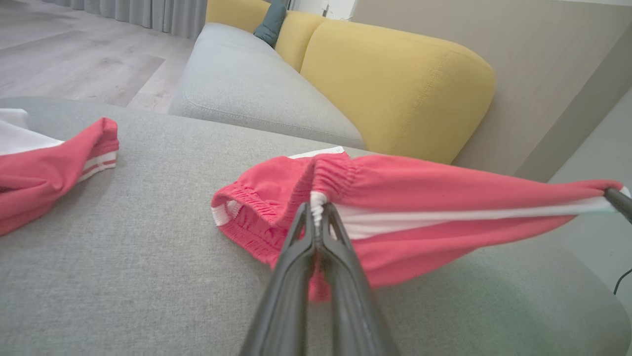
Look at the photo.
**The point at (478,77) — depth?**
26.7 inches

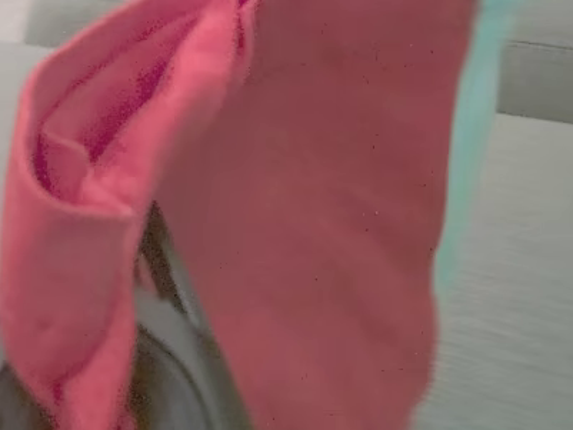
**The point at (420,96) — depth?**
4.7 inches

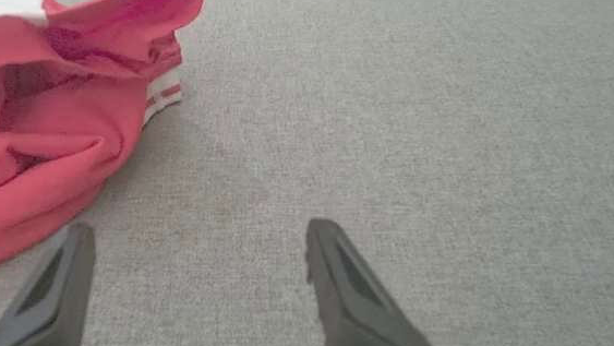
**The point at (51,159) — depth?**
7.1 inches

